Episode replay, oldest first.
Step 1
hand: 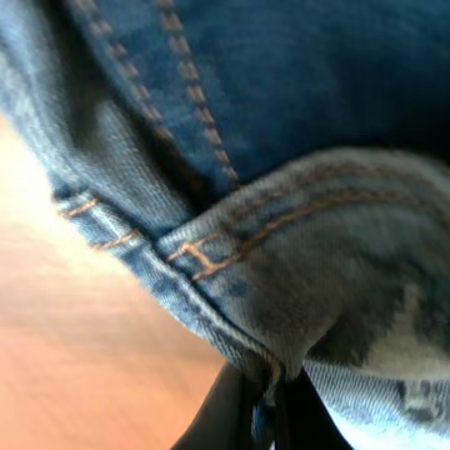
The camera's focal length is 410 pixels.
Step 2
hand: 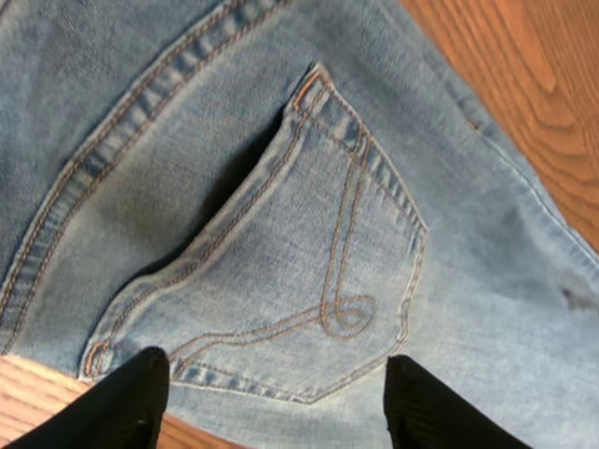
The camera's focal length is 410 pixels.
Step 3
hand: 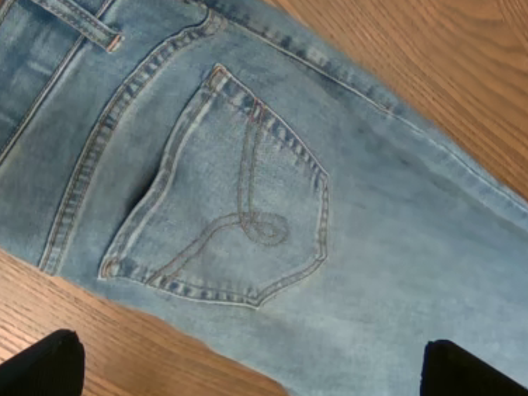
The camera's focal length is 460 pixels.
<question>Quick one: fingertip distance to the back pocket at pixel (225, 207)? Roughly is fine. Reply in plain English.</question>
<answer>206 millimetres from the fingertips.</answer>
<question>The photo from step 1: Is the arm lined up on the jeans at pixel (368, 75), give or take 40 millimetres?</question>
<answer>No.</answer>
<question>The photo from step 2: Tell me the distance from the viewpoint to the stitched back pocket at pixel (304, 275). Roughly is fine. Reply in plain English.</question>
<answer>About 233 millimetres from the camera.</answer>
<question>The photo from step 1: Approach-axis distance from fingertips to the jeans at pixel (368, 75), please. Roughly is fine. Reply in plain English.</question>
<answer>Estimated 7 millimetres.</answer>
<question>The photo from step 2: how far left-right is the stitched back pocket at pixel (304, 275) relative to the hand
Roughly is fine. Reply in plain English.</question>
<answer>Estimate: 14 millimetres to the right.</answer>
